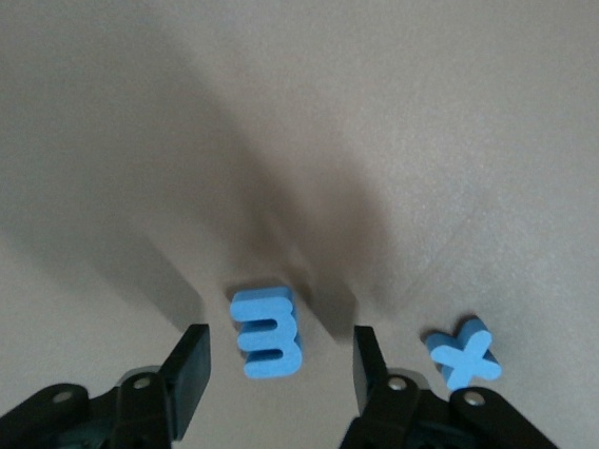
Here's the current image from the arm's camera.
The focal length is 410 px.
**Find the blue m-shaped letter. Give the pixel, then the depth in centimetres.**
[266, 333], 16 cm

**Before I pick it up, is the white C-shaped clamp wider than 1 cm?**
I don't see the white C-shaped clamp anywhere in the frame.

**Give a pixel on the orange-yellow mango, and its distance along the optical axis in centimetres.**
I can't tell, because I don't see any orange-yellow mango.

